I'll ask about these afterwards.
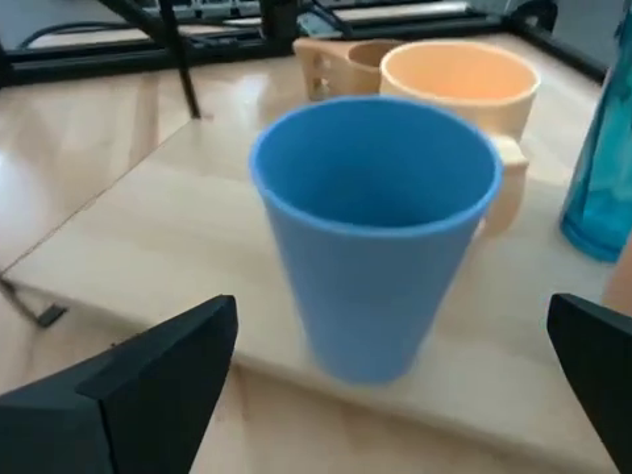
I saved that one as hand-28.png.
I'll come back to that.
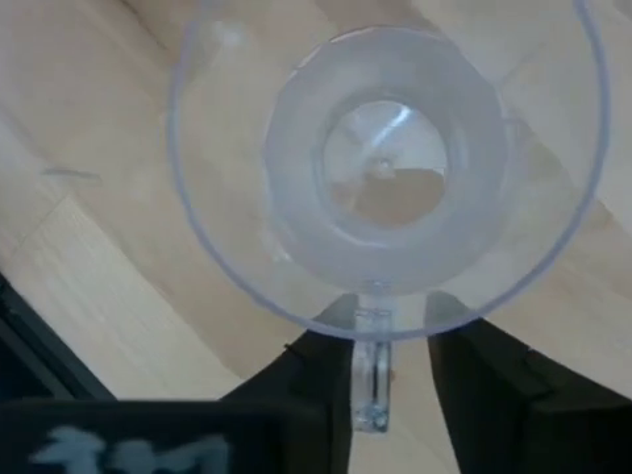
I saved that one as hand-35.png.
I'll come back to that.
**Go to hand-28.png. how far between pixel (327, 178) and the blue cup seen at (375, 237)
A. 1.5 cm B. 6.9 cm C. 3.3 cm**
B. 6.9 cm

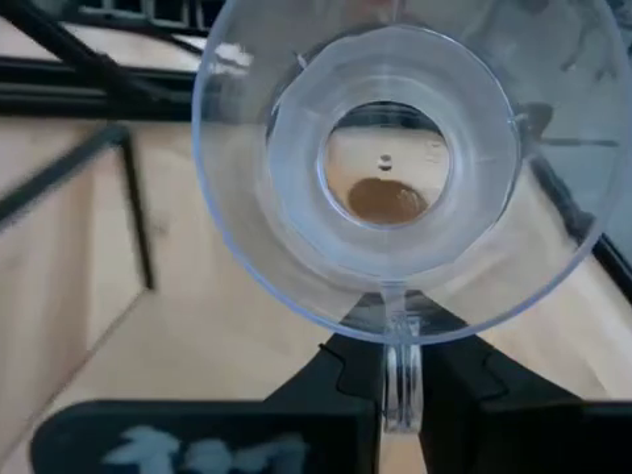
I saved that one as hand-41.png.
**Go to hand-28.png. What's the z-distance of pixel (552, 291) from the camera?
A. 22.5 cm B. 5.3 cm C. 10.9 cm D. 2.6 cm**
A. 22.5 cm

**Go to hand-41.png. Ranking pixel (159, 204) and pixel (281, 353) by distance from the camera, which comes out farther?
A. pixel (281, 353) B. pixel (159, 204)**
B. pixel (159, 204)

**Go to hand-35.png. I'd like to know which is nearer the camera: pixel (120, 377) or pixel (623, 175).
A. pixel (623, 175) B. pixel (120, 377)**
A. pixel (623, 175)

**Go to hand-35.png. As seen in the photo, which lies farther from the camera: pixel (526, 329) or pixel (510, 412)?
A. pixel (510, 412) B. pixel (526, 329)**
B. pixel (526, 329)

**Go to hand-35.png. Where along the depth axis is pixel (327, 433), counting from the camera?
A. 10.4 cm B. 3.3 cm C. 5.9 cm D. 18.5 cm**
C. 5.9 cm

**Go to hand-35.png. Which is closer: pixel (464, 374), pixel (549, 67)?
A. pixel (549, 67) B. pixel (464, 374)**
B. pixel (464, 374)

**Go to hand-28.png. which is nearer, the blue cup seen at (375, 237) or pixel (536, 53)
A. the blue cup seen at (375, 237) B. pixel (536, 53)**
A. the blue cup seen at (375, 237)

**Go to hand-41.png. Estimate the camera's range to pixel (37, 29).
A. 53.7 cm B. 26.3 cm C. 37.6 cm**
C. 37.6 cm

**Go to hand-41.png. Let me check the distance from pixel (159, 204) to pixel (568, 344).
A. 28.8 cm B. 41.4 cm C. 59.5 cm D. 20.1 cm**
B. 41.4 cm

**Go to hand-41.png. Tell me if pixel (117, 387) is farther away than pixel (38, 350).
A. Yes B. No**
B. No

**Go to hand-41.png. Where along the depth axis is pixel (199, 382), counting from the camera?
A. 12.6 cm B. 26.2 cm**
B. 26.2 cm

